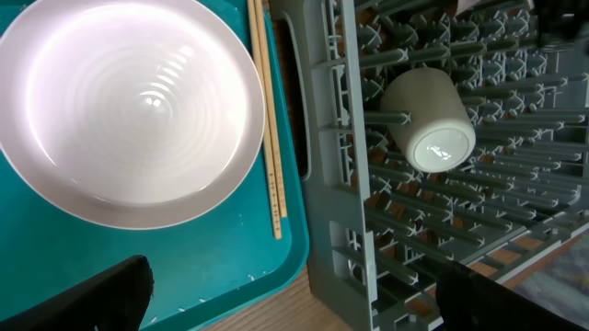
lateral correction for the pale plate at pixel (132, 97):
Left.
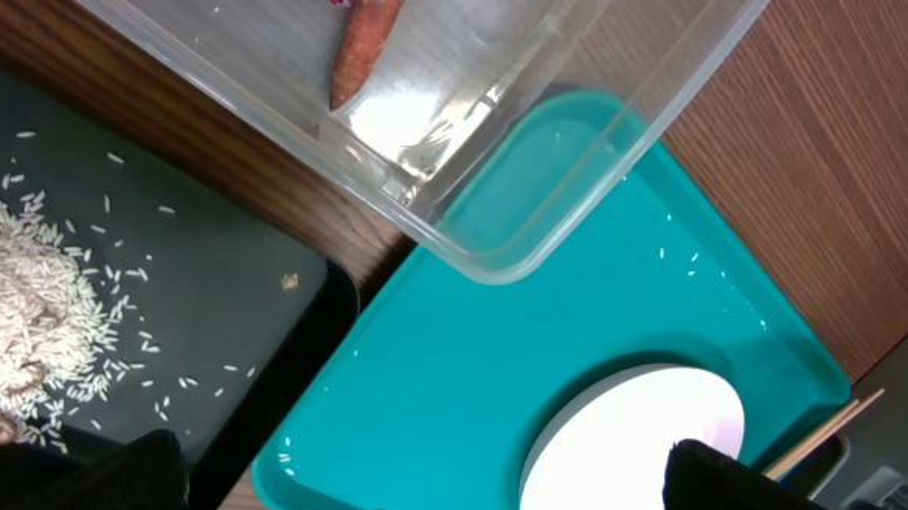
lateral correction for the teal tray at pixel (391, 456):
Left.
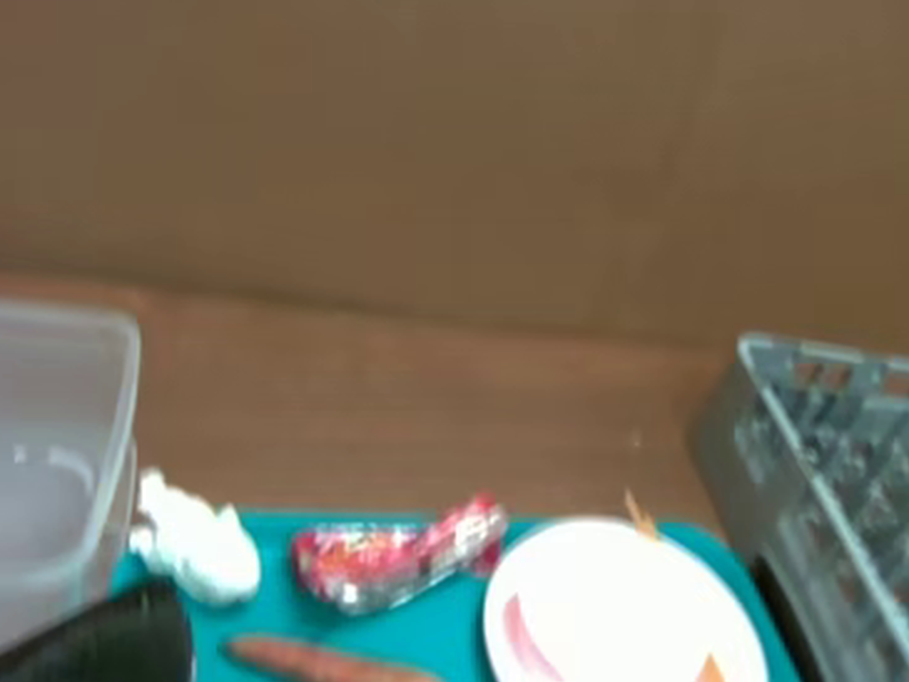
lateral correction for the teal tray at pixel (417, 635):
Left.
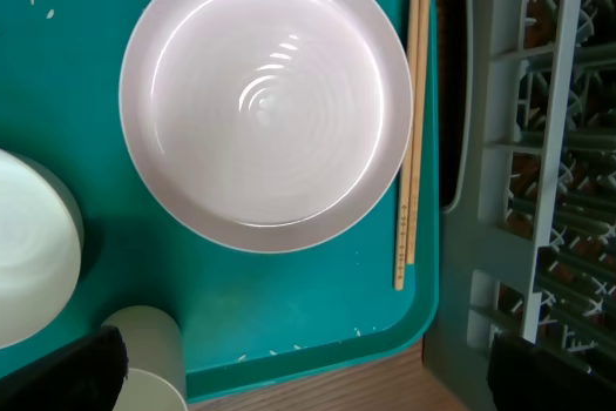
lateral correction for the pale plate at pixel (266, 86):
Left.
